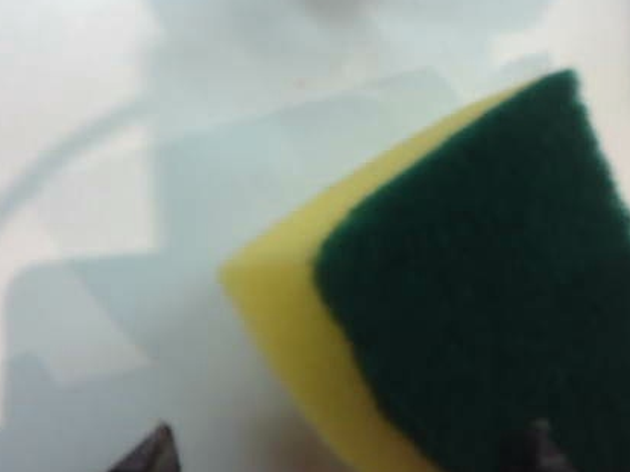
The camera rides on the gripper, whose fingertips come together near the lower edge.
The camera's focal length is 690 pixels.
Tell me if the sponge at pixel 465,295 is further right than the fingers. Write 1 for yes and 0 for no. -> 1
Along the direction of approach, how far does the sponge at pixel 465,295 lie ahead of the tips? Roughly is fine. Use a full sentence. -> For the fingertips to be even with the sponge at pixel 465,295, the arm must advance 0.04 m.
